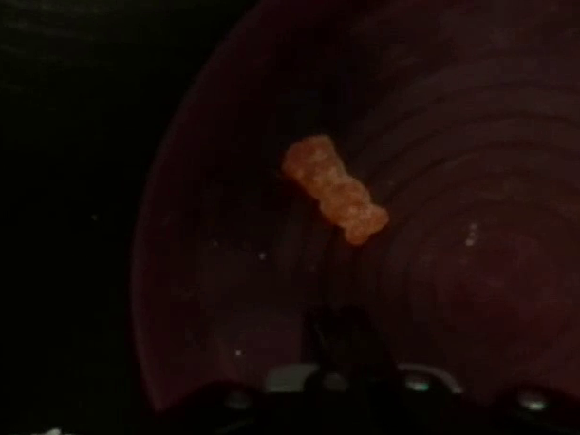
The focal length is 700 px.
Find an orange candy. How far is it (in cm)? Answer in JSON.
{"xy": [336, 189], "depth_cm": 17.7}
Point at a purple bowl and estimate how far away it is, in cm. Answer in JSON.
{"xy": [542, 128], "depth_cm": 17.1}
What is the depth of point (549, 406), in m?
0.117
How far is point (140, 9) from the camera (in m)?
0.171
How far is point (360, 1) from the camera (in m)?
0.163
